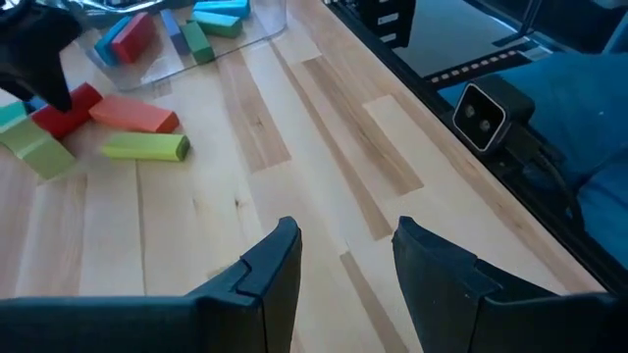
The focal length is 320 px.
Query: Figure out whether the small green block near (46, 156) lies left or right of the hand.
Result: Pretty sure it's left.
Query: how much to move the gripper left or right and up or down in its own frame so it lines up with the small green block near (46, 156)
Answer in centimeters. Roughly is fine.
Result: You'd move 25 centimetres left and 2 centimetres down.
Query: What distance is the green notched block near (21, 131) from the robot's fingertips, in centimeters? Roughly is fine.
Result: The gap is 34 centimetres.
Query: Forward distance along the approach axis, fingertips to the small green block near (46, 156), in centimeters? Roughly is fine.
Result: The small green block near (46, 156): 17 centimetres.
